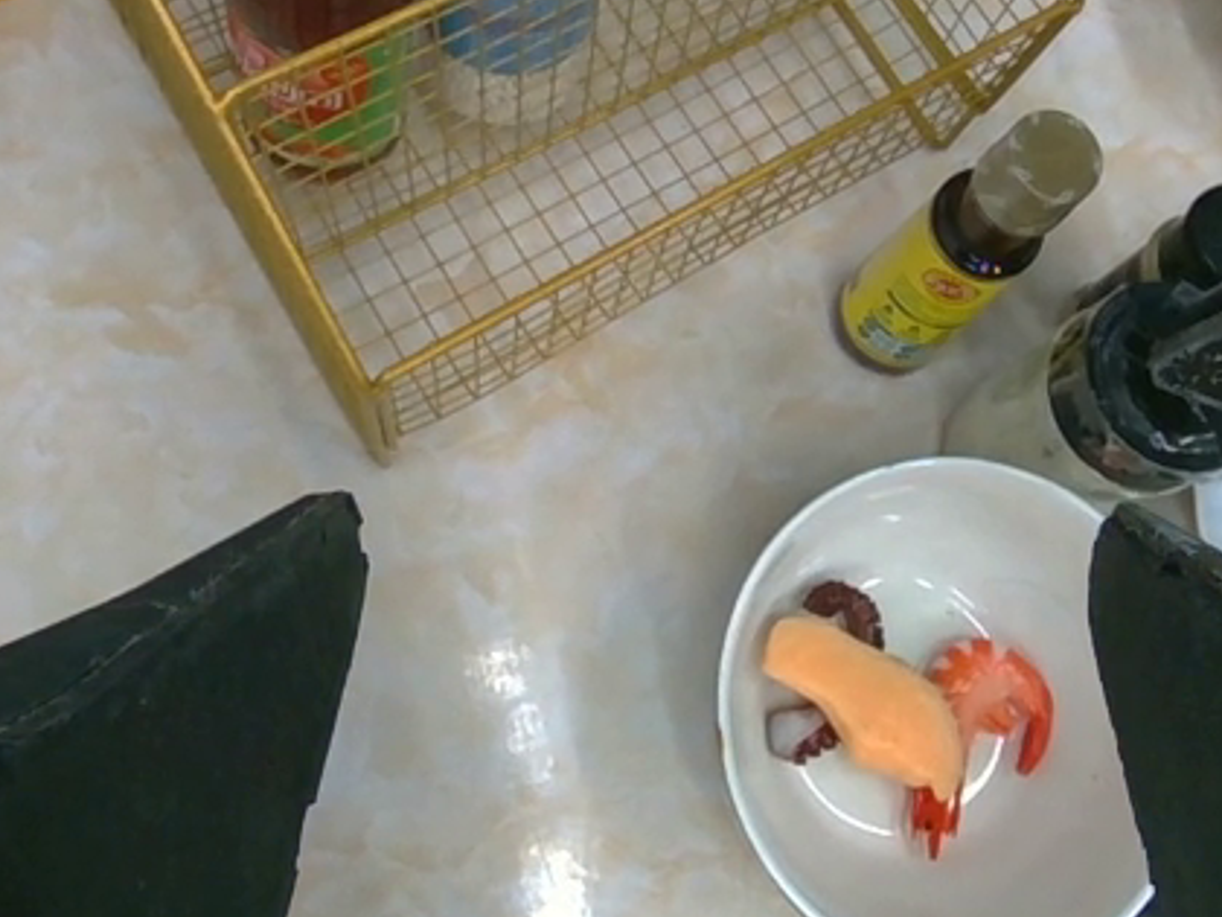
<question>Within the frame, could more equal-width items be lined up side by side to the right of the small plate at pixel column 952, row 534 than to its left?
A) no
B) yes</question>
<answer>A</answer>
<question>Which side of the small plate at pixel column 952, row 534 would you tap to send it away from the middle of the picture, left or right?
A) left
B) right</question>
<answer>A</answer>
